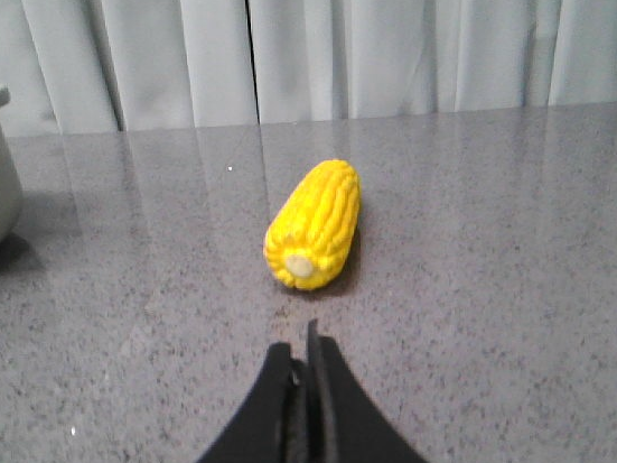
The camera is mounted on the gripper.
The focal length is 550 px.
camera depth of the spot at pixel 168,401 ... 0.255 metres.
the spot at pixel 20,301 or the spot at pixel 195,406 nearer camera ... The spot at pixel 195,406.
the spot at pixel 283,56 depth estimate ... 0.728 metres.
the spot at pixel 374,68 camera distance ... 0.730 metres.
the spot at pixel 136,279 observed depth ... 0.367 metres.
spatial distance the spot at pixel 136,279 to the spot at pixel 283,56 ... 0.455 metres.
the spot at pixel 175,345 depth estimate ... 0.294 metres.
